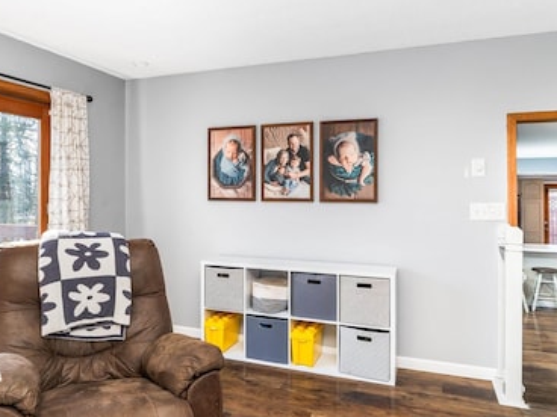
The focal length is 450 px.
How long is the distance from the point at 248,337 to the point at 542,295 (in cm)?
453

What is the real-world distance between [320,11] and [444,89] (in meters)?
1.25

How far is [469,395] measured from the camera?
3.22m

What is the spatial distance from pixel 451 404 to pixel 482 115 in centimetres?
198

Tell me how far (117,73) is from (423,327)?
3.35 metres

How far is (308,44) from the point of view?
11.2 feet

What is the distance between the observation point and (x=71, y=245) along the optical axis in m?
2.18

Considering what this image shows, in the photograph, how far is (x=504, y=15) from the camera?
3004 mm

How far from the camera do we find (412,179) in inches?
142

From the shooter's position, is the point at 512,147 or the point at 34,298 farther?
the point at 512,147

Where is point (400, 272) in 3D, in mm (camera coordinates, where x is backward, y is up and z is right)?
(-3639, -487, 905)

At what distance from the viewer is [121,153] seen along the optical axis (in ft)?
13.7

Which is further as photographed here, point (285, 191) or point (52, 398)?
point (285, 191)

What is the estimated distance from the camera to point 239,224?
157 inches

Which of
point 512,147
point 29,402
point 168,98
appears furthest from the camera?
point 168,98

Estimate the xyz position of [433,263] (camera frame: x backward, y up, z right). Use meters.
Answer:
(-3.58, -0.41, 1.13)

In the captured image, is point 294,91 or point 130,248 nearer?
point 130,248

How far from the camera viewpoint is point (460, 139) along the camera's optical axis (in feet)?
11.5

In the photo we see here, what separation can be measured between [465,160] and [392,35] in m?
1.05

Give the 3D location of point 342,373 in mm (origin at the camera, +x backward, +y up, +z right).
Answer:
(-3414, -1198, 442)

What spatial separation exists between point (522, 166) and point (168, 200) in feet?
26.8

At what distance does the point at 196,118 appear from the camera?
13.3 feet

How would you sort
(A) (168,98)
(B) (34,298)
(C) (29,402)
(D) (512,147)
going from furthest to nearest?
1. (A) (168,98)
2. (D) (512,147)
3. (B) (34,298)
4. (C) (29,402)
